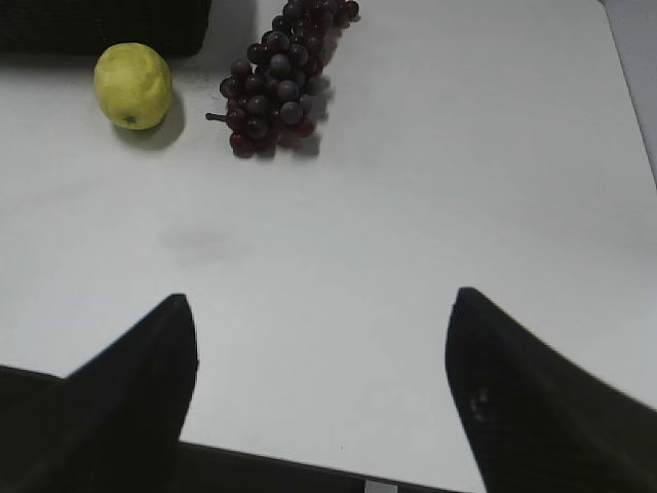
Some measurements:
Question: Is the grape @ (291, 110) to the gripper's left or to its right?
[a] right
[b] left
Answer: [b] left

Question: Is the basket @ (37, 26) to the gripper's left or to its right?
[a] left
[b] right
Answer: [a] left

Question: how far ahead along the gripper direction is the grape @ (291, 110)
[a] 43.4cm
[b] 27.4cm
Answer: [b] 27.4cm

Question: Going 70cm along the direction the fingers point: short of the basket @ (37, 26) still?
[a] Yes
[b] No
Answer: [b] No

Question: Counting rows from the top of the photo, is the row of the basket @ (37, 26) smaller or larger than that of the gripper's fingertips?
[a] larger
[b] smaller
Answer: [b] smaller

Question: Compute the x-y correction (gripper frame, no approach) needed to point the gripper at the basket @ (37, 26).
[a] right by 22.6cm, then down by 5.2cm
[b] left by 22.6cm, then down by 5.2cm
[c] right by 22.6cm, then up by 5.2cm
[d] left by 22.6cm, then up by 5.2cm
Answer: [d] left by 22.6cm, then up by 5.2cm

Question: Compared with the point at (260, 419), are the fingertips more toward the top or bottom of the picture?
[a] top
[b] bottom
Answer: [a] top

